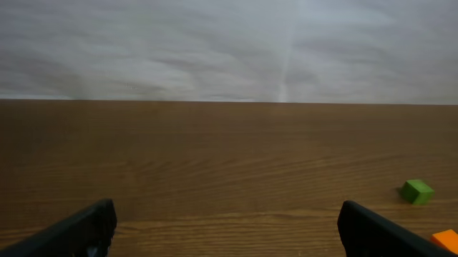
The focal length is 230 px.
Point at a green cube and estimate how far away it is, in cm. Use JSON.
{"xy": [417, 193], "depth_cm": 34.8}
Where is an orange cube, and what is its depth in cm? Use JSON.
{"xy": [444, 238], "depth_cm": 29.6}
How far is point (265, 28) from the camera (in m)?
0.580
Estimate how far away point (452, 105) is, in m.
0.773
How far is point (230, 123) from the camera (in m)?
0.549
